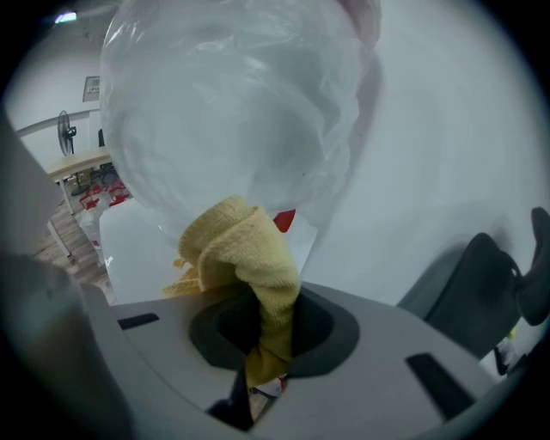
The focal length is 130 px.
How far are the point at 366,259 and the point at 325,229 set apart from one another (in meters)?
0.114

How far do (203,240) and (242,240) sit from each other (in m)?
0.030

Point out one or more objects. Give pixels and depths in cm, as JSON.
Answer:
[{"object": "yellow cloth", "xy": [244, 248], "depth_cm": 7.4}]

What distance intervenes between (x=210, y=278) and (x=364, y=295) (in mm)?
362

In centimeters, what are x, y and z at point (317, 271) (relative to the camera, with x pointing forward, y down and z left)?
(29.3, 13.1, -10.0)

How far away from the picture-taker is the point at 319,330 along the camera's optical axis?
6.0 centimetres

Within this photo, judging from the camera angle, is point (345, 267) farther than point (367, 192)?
Yes

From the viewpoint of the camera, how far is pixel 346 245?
0.247m

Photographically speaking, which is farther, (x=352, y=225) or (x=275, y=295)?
(x=352, y=225)

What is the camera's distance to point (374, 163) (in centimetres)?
18.0

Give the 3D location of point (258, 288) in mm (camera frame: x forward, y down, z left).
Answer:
(79, 47, 11)

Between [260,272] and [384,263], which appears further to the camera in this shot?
[384,263]

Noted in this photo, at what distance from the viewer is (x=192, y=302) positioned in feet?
0.198

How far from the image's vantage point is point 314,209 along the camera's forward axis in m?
0.248

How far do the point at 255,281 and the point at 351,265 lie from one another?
26.2 cm

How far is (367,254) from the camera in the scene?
9.25 inches

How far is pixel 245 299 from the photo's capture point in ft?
0.237

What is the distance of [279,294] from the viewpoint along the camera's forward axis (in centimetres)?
7.7
